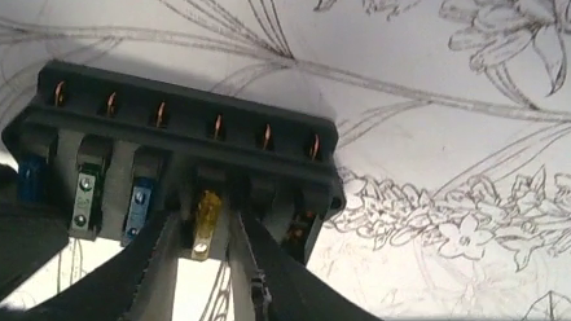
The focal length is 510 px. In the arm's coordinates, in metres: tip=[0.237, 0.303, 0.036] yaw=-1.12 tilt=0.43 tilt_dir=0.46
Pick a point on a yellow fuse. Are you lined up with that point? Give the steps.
Yellow fuse: at (210, 203)
Spot straight below the gripper: (193, 222)
Gap right in the picture ≈ 0.005 m
Gap up in the picture ≈ 0.006 m
Picture right, in the arm's axes = (cos(yaw), sin(yaw)) = (cos(-1.12), sin(-1.12)) = (0.436, -0.900)
Picture up, in the arm's axes = (-sin(yaw), cos(yaw)) = (0.900, 0.436)
Move = gap right × picture right + gap up × picture up = 0.005 × (0.436, -0.900) + 0.006 × (0.900, 0.436) = (0.008, -0.002) m
New position = tip + move = (0.237, 0.303) + (0.008, -0.002) = (0.245, 0.301) m
Length of the move = √(0.008² + (-0.002)²) = 0.008 m
Lined up (within 0.02 m)? 0.008 < 0.02, so yes
